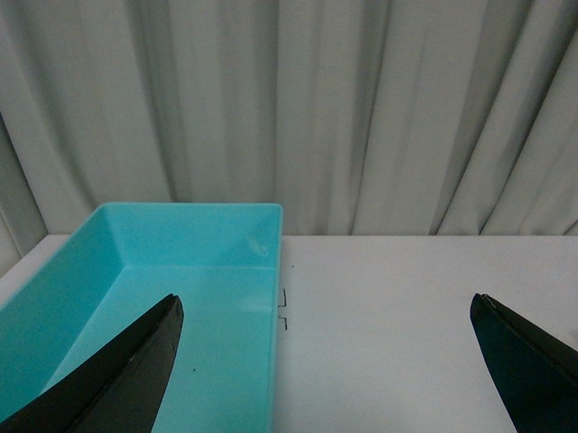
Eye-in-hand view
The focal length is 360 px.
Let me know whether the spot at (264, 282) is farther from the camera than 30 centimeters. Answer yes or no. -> yes
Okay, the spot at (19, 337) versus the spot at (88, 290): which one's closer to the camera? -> The spot at (19, 337) is nearer the lens.
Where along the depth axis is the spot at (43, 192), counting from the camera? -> I'd estimate 54.6 centimeters.
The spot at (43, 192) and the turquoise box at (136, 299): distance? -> Approximately 24.4 centimeters.
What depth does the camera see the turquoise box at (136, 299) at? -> Looks like 46.2 centimeters.
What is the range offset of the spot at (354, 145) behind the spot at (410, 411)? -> My estimate is 16.8 centimeters.
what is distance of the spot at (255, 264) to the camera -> Depth: 51.6 centimeters.
